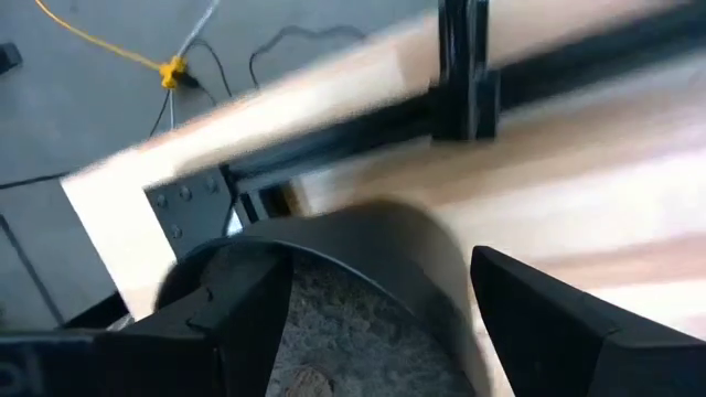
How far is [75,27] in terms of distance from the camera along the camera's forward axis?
1.253 meters

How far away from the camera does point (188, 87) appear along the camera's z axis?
1.178 m

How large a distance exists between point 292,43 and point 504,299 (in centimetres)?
106.7

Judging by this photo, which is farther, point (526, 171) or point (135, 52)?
point (135, 52)

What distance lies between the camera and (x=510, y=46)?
0.139 m

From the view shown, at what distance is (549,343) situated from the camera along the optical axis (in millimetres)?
72

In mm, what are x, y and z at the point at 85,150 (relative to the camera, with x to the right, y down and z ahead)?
(-1089, -210, 1424)

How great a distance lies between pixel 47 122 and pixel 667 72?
1.922m

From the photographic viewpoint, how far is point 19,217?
5.680 feet

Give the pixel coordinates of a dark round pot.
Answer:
(363,253)

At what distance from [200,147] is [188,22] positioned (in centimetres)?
112.0

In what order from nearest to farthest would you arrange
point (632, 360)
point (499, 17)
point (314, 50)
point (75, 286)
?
1. point (632, 360)
2. point (499, 17)
3. point (314, 50)
4. point (75, 286)

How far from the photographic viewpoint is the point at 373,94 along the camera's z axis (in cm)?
17.0

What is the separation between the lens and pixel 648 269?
6.12 inches

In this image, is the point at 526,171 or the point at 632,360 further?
the point at 526,171

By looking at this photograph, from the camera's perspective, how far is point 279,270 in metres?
0.090

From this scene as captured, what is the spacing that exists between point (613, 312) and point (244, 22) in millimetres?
1183

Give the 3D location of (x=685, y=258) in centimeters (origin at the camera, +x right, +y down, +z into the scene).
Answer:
(13.9, 2.4, 15.0)
